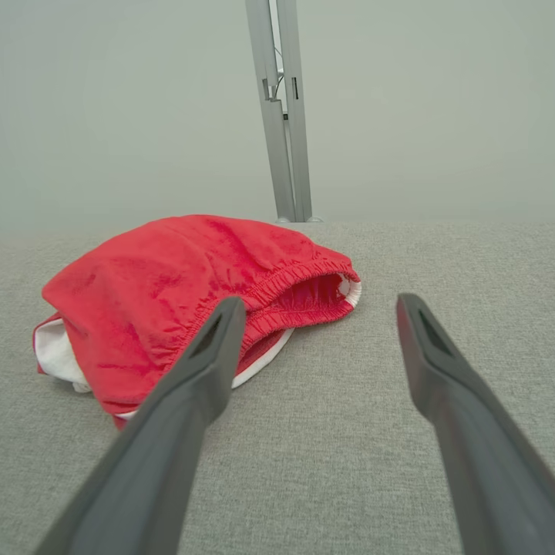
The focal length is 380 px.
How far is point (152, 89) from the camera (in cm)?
69.4
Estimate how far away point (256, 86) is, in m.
0.667
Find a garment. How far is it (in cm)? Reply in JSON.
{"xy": [176, 300], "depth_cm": 24.2}
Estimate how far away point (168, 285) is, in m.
0.249
